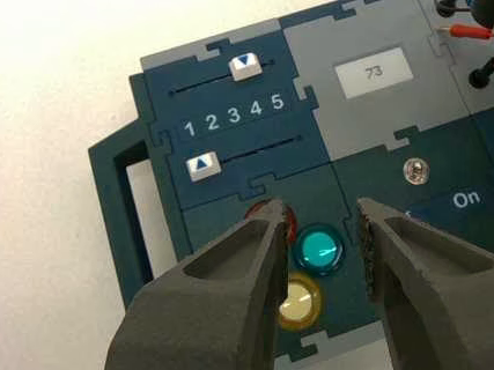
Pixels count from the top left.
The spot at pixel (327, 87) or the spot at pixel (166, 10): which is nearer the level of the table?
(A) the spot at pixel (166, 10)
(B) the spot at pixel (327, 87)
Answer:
(A) the spot at pixel (166, 10)
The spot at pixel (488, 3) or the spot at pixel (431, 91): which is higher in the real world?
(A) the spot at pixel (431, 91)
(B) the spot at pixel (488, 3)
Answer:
(B) the spot at pixel (488, 3)
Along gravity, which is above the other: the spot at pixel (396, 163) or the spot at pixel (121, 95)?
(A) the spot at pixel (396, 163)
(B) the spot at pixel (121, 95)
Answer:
(A) the spot at pixel (396, 163)
